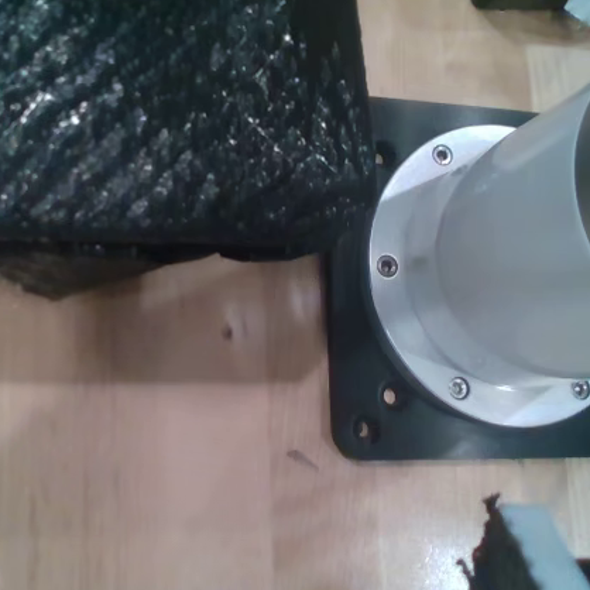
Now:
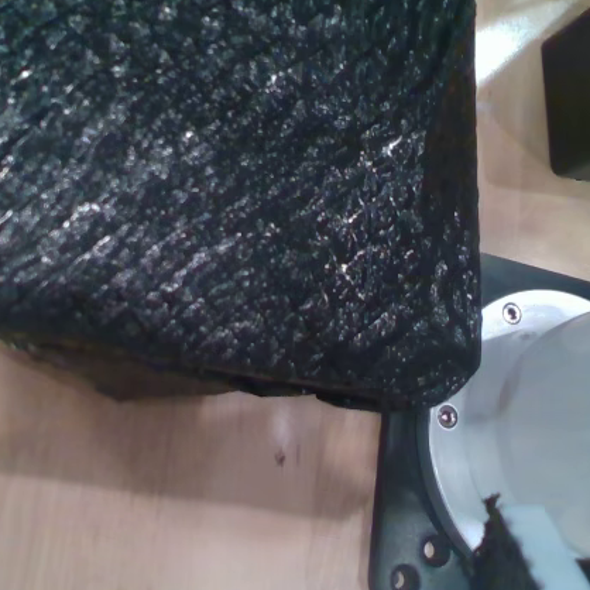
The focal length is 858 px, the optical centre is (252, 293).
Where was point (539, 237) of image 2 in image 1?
[468, 76]
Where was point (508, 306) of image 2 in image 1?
[438, 149]
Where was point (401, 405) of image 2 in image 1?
[304, 249]
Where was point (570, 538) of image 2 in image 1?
[517, 360]
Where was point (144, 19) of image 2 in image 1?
out of view
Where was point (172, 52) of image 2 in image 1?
out of view
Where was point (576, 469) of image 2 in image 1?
[503, 289]
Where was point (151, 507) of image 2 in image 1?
[105, 396]
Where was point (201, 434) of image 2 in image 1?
[144, 320]
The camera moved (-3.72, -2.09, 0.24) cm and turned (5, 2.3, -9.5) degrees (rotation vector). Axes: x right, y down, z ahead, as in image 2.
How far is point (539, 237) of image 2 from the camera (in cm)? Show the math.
Same point in image 1: (468, 76)
Lens distortion: small
Without the rotation = (468, 76) rotated by (-5, -2.3, 9.5) degrees = (454, 190)
Parallax in x = 454 - 539 = -85 px
Pixels from centre = 454 - 252 = 202 px
Depth = (focal length × move right - pixels from centre × move ahead) / parallax = (858 × (-3.72) - 202 × 0.24) / (-85) = (-3191.76 - 48.48) / (-85) = -3240.24 / (-85) = 38.1 cm
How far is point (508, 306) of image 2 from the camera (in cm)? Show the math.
Same point in image 1: (438, 149)
Lens distortion: small
Without the rotation = (438, 149) rotated by (-5, -2.3, 9.5) degrees = (415, 255)
Parallax in x = 415 - 508 = -93 px
Pixels from centre = 415 - 252 = 163 px
Depth = (focal length × move right - pixels from centre × move ahead) / parallax = (858 × (-3.72) - 163 × 0.24) / (-93) = (-3191.76 - 39.12) / (-93) = -3230.88 / (-93) = 34.7 cm
